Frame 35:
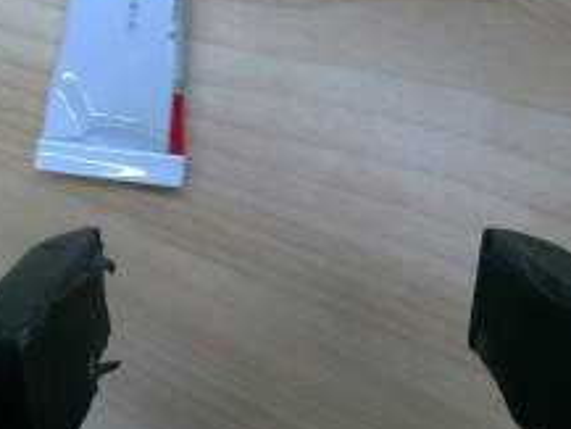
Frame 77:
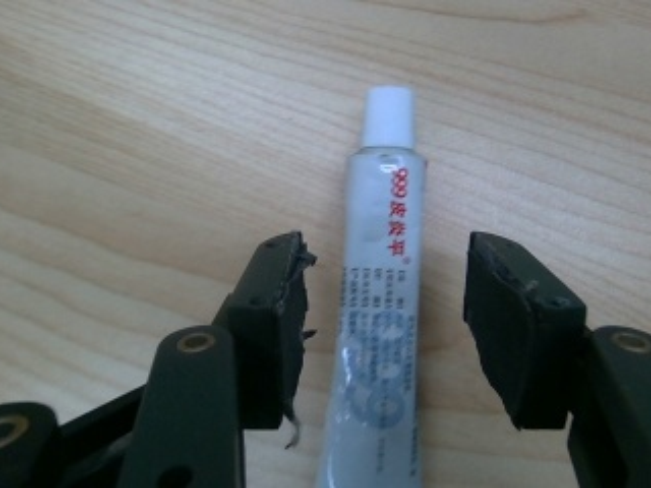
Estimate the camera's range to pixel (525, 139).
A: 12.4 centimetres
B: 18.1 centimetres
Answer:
A
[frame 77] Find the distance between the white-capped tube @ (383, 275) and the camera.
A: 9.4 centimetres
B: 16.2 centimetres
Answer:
A
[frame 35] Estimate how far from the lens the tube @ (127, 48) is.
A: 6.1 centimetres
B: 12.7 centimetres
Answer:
B
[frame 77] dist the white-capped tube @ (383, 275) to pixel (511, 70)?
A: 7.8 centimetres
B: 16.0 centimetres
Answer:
A
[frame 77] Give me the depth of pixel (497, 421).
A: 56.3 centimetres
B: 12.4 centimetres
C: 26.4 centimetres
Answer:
B
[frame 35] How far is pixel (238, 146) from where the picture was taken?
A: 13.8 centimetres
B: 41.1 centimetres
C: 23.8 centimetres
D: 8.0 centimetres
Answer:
A
